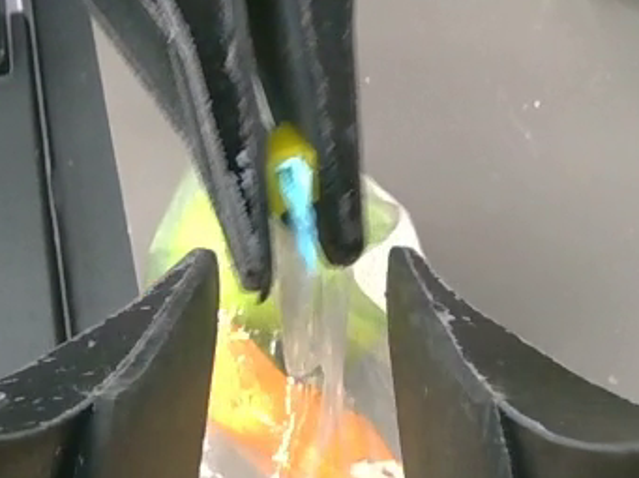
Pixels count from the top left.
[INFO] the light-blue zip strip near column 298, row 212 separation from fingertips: 3.8 centimetres
